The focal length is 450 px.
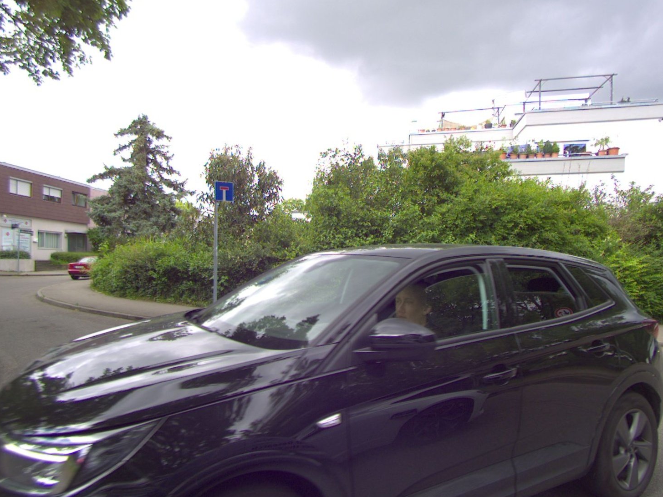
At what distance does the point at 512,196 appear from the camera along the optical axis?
10864 mm

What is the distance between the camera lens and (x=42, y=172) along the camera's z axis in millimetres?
32839

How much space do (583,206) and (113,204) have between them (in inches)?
732

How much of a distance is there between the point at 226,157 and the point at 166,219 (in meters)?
8.62

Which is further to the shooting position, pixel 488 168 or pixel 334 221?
pixel 488 168

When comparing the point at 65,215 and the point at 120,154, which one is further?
the point at 65,215

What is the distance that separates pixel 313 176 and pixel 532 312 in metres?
12.1

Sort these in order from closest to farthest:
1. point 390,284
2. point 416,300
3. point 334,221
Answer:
point 416,300 < point 390,284 < point 334,221

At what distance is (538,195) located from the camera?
37.8 feet

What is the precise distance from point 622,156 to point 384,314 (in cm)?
2181

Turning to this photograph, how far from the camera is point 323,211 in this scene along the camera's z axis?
11.1 metres

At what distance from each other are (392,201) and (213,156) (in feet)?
18.2

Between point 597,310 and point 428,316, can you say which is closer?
point 597,310

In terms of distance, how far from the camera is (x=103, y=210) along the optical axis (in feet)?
63.0

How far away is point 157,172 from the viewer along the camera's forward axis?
22.7 m

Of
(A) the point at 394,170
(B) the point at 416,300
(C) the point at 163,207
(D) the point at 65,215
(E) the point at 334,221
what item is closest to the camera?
(B) the point at 416,300

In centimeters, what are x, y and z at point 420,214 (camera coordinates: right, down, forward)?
(233, -86, 1200)

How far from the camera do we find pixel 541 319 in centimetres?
264

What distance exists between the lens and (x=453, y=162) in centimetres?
1315

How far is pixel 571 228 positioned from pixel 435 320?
1067 centimetres

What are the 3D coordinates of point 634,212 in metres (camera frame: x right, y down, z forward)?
(8.19, -0.92, 12.77)

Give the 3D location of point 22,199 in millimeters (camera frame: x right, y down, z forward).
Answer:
(-22313, -3449, 31060)

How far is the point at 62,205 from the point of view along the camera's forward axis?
35.0 metres
